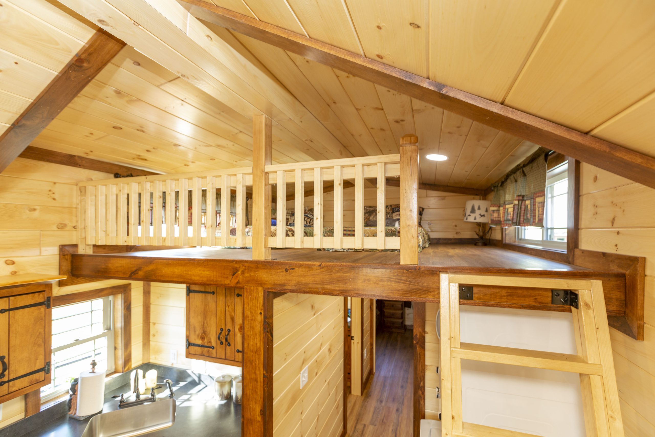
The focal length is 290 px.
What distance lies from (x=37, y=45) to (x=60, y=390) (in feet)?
8.95

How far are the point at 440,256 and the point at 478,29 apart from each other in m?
1.68

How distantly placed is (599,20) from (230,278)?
174cm

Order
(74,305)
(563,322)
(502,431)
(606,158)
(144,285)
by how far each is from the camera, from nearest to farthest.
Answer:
(606,158)
(502,431)
(563,322)
(74,305)
(144,285)

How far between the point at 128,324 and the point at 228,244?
2186 mm

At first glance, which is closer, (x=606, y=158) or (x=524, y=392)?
(x=606, y=158)

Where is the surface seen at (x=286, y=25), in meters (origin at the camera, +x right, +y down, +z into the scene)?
(-0.15, -0.71, 1.05)

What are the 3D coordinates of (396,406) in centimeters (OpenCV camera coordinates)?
(96, 263, 404)

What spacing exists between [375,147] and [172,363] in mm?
3192

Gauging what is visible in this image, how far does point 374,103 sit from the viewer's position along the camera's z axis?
182 cm

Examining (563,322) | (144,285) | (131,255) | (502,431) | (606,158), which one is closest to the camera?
(606,158)

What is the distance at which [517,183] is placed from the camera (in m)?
2.58

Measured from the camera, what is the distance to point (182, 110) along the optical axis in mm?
1916

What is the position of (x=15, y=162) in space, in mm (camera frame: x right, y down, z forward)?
(-2179, -391, 2008)

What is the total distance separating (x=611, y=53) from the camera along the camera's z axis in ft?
1.78

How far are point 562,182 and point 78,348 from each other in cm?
428

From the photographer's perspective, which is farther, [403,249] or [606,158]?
[403,249]

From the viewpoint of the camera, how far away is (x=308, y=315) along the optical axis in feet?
7.95

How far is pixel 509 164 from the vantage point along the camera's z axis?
106 inches

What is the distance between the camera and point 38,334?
1942mm

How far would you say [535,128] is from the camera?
2.84 ft

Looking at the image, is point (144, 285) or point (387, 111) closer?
point (387, 111)

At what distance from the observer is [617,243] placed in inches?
47.3
